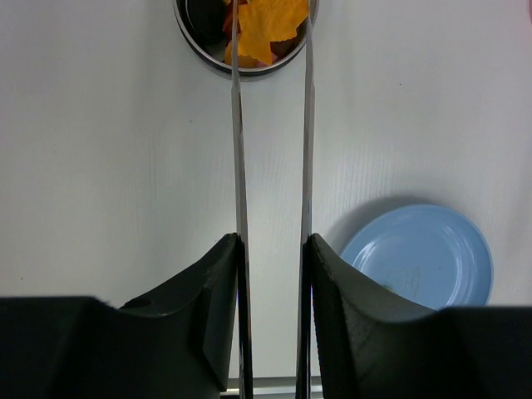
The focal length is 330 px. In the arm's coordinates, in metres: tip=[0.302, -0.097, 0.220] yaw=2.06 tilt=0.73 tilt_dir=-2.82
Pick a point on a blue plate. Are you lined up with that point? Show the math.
Blue plate: at (421, 251)
Where the gripper would land if lowered vertically: (246, 189)
Gap right in the image ~ 0.206 m
Gap up in the image ~ -0.079 m
Image right, in the arm's axes = (cos(yaw), sin(yaw)) = (cos(2.06), sin(2.06)) = (-0.470, 0.883)
Image up, in the arm's axes = (-sin(yaw), cos(yaw)) = (-0.883, -0.470)
Move = gap right * image right + gap up * image up = 0.206 * (-0.470, 0.883) + (-0.079) * (-0.883, -0.470) = (-0.027, 0.219) m
Goal = tip + move = (0.302, -0.097) + (-0.027, 0.219) = (0.275, 0.122) m
Length of the move = sqrt((-0.027)**2 + 0.219**2) = 0.221 m
Lined up (within 0.02 m)? 0.221 >= 0.02, so no
